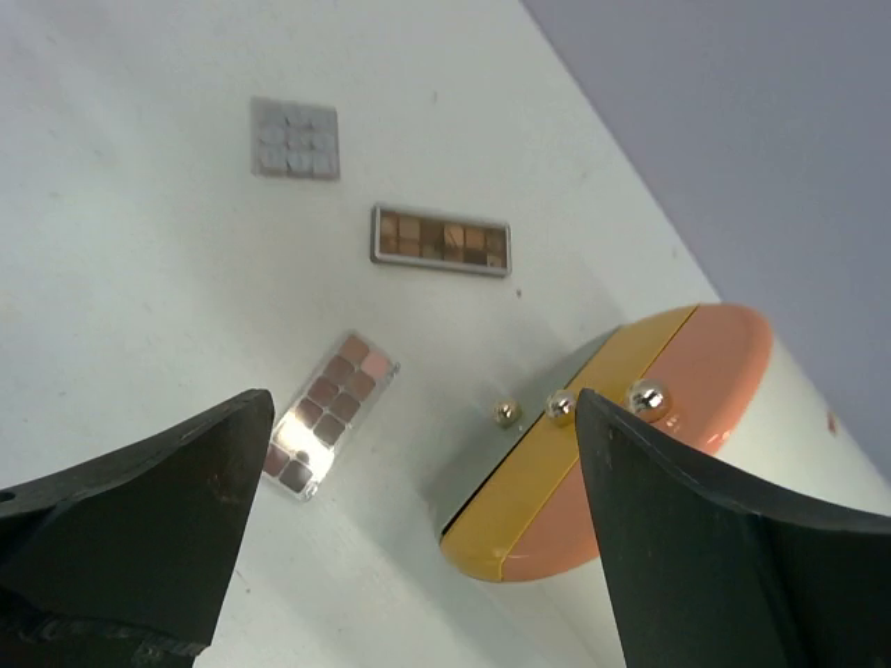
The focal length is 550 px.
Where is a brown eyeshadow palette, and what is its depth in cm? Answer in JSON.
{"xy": [412, 237], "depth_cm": 47.5}
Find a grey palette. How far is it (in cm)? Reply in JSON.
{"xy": [295, 135], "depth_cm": 45.1}
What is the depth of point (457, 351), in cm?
47.4
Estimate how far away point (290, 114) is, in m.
0.453
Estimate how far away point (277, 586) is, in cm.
38.7
